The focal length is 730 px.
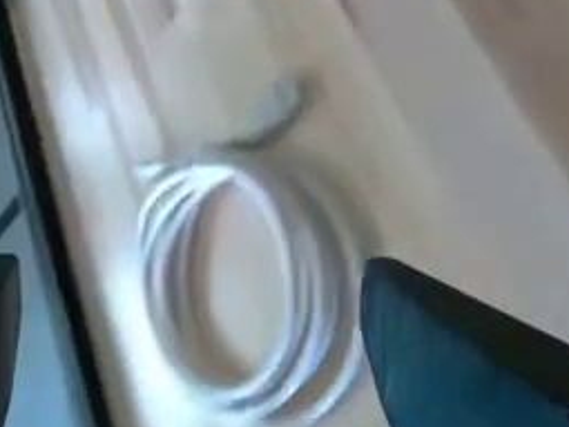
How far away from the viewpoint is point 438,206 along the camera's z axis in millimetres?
312

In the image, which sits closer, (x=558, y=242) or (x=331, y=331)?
(x=558, y=242)

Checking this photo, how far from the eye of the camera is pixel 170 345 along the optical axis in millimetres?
406

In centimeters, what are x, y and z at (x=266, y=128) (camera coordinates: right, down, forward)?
(-1.0, -4.3, 37.2)

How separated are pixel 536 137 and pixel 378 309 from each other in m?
0.20

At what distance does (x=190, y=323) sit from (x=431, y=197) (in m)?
0.16

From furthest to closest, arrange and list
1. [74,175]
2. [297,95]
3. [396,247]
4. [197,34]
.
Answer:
[74,175]
[197,34]
[297,95]
[396,247]

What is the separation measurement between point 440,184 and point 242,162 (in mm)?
102

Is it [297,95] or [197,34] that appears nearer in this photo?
[297,95]

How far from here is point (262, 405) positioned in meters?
0.36

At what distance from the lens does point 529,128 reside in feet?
0.94

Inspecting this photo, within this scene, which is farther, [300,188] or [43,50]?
[43,50]

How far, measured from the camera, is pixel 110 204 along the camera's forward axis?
48.5 cm

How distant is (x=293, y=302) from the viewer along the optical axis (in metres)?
0.34

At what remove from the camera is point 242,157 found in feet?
1.22

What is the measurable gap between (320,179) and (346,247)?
0.04 m

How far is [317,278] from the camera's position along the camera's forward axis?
334 mm

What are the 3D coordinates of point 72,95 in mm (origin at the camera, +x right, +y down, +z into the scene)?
(-162, -90, 532)

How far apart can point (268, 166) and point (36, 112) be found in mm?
296

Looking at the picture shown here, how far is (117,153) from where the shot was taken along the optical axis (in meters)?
0.48

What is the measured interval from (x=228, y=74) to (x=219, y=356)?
156mm

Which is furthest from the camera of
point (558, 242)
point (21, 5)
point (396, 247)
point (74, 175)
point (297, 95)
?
point (21, 5)

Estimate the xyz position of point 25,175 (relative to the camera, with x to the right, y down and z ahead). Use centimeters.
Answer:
(-20.6, -2.9, 55.0)
